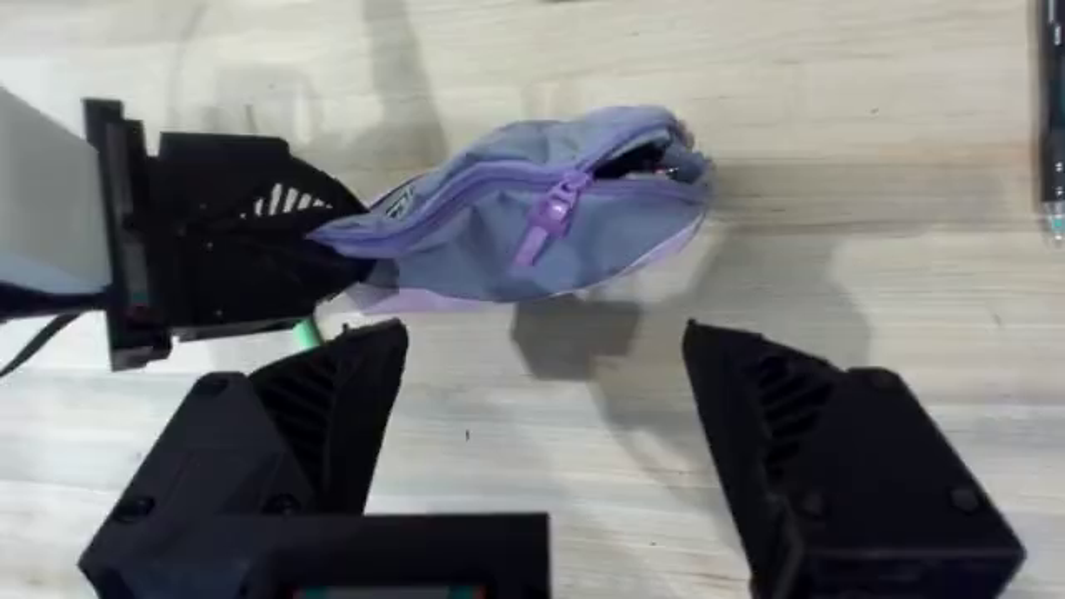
Query: Can you estimate how long the bag is? Answer in centimeters. Format: JSON
Result: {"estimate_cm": 16.5}
